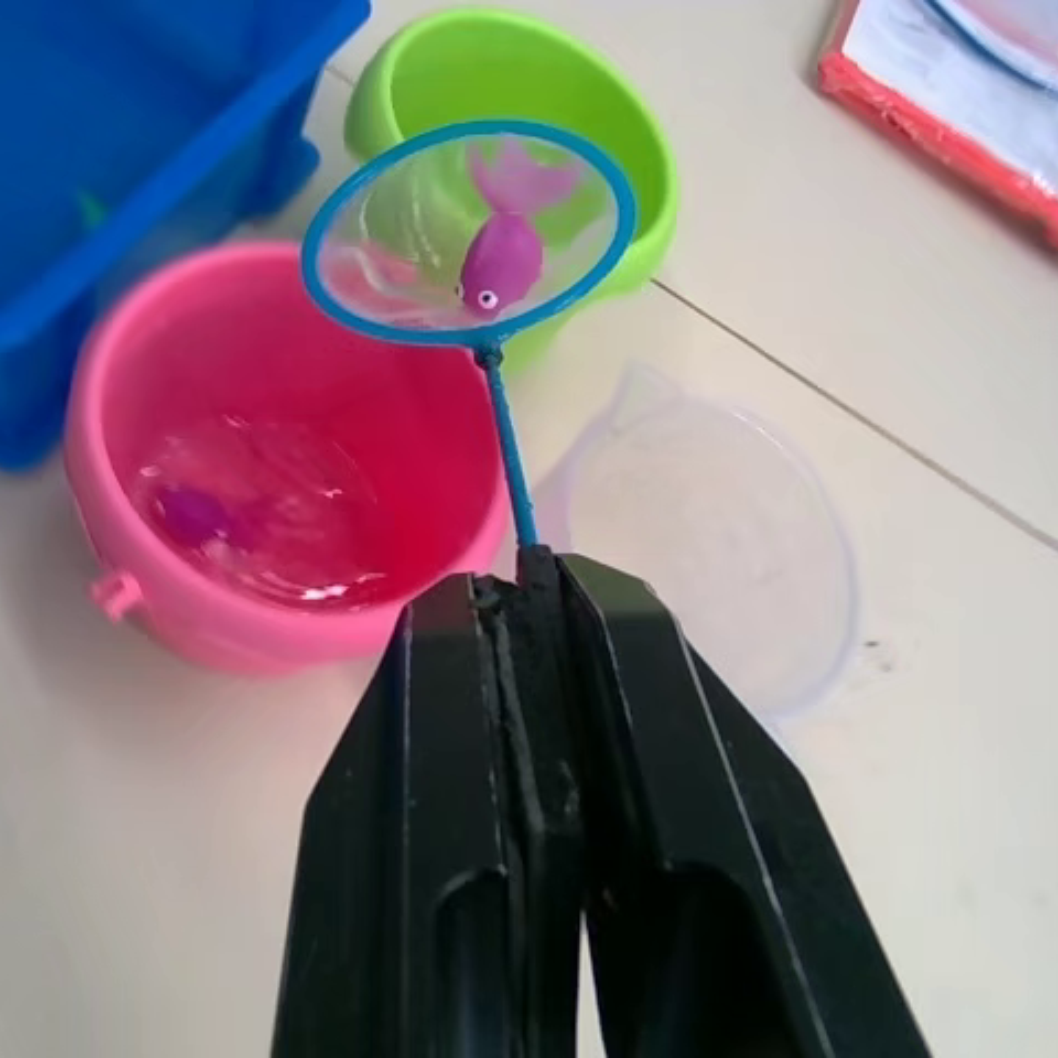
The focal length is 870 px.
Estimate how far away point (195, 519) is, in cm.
25.8
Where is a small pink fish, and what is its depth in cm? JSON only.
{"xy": [501, 270], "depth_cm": 19.7}
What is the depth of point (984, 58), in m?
0.562
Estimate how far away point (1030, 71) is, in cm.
56.7
